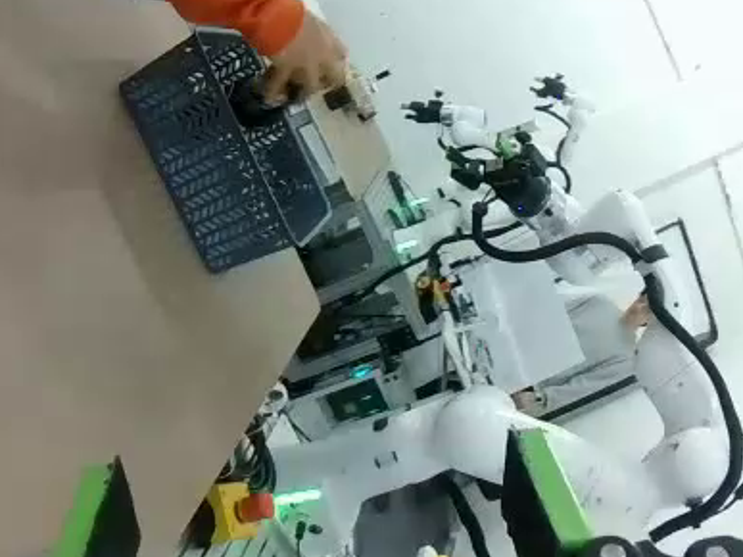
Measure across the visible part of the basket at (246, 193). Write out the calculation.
Physical size ≈ 28.0 cm
Edge pixels: (175, 47), (275, 250)
Size in the image = √((275 − 175)² + (250 − 47)²) = 226 px
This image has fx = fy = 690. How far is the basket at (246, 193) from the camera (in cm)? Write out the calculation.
Distance = focal length × physical size ÷ size in the image = 690 × 28.0 ÷ 226 = 85.5 cm
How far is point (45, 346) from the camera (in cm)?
56.0
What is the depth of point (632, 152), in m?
3.82
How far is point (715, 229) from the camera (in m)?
3.81
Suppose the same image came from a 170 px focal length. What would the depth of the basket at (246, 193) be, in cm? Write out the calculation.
Distance = focal length × physical size ÷ size in the image = 170 × 28.0 ÷ 226 = 21.1 cm
